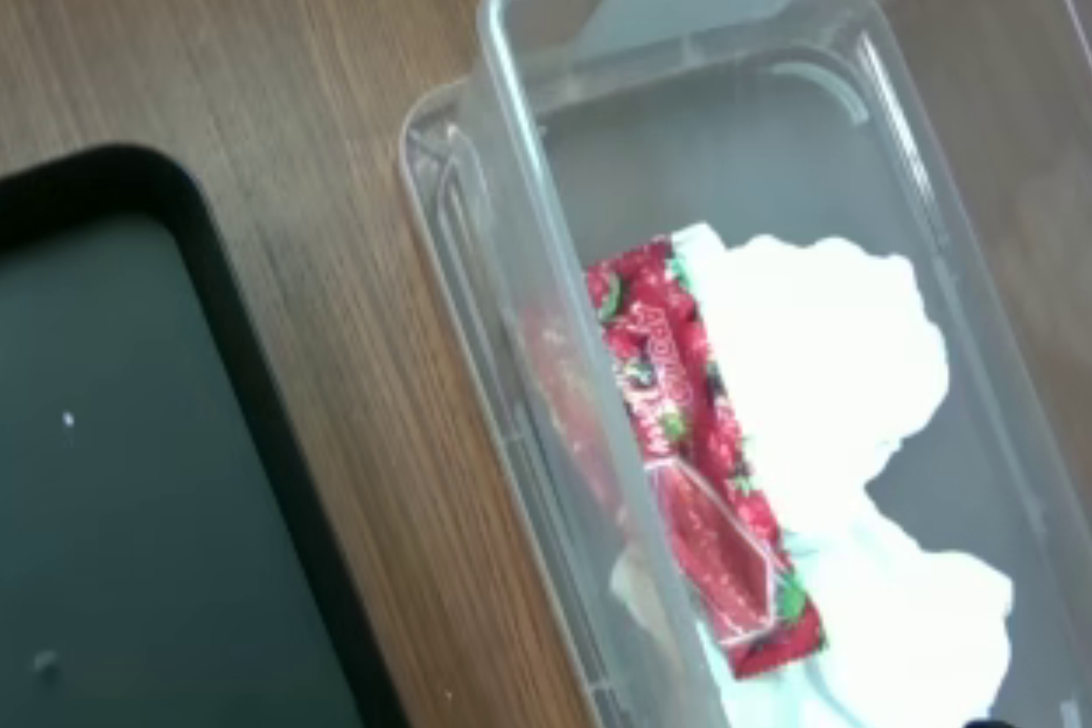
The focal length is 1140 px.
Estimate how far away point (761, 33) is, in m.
0.397
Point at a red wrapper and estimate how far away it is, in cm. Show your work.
Position in the image: (722, 530)
Opposite edges: (617, 258), (777, 665)
Size in pixels = √((777 − 617)² + (665 − 258)²) = 437 px
True size ≈ 13.5 cm
Depth = focal length × true size ÷ size in pixels = 1140 × 13.5 ÷ 437 = 35.2 cm
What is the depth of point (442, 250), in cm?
38.4
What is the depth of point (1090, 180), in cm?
34.8
